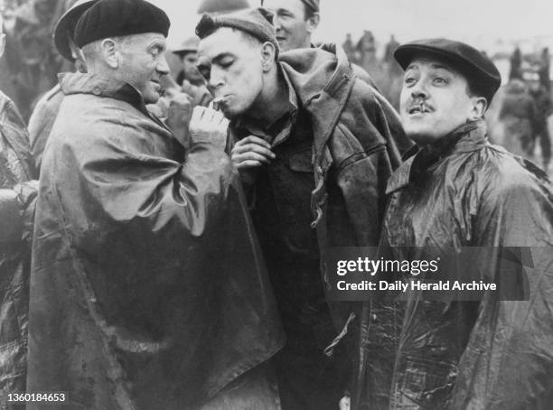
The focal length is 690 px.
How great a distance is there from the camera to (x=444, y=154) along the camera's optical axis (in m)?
2.43

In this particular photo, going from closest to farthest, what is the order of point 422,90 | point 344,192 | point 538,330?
1. point 538,330
2. point 422,90
3. point 344,192

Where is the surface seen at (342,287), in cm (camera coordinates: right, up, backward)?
(27, -34, -288)

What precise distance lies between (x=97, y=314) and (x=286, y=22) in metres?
2.78

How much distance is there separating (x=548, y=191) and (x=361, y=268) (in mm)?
860

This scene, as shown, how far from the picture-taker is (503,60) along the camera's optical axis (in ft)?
15.9

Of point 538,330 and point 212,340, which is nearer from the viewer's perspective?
point 538,330

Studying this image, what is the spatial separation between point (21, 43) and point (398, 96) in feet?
9.86

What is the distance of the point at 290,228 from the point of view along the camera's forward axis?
3078 millimetres

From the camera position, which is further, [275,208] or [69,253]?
[275,208]

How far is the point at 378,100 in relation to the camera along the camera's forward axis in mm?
3227

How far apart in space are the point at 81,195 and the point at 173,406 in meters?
0.83

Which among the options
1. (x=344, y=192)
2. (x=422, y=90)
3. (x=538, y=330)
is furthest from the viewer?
(x=344, y=192)

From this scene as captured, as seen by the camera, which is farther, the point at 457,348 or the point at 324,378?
the point at 324,378

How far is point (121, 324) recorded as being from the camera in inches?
96.8

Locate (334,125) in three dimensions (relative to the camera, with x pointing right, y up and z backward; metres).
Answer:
(0.25, 0.34, -2.96)

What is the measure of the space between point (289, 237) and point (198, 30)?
38.8 inches

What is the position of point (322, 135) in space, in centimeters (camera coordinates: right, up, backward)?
(19, 30, -293)

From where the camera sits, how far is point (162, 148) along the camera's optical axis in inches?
102

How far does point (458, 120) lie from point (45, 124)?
219 centimetres

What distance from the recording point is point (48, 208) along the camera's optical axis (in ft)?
8.07

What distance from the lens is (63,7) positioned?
5336 mm

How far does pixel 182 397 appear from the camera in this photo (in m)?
2.54
